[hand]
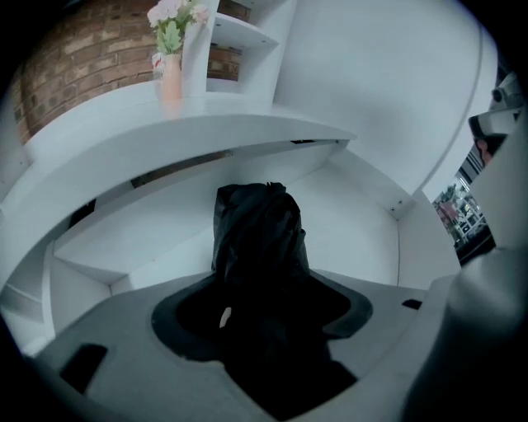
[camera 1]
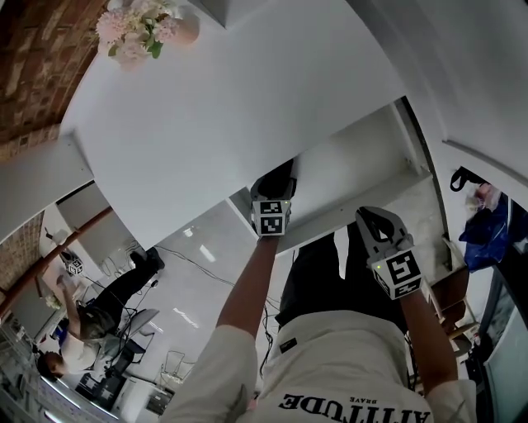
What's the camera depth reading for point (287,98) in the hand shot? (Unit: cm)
60.5 centimeters.

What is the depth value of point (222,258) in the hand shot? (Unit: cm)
9.1 centimeters.

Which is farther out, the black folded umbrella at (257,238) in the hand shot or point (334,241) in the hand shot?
Point (334,241) in the hand shot.

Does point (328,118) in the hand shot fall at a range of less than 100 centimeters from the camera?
Yes.

